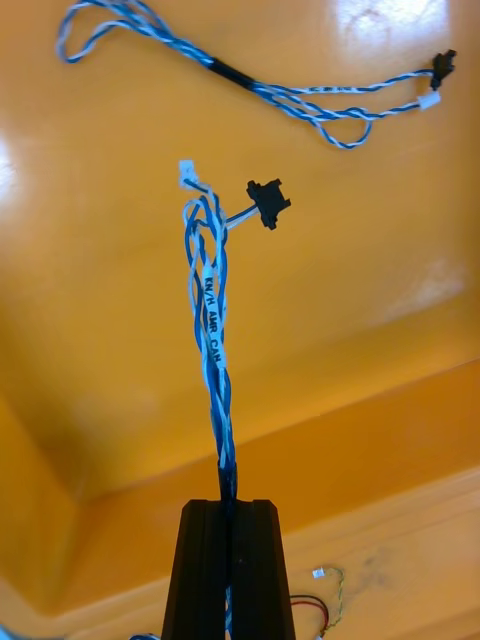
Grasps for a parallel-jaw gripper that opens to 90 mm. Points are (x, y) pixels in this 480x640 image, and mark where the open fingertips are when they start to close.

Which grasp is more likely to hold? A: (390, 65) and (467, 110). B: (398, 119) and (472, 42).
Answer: A

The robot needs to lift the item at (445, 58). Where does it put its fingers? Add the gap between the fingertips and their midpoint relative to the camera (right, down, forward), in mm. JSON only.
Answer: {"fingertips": [[396, 58], [468, 105]], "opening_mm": 42, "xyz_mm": [91, -107, 176]}

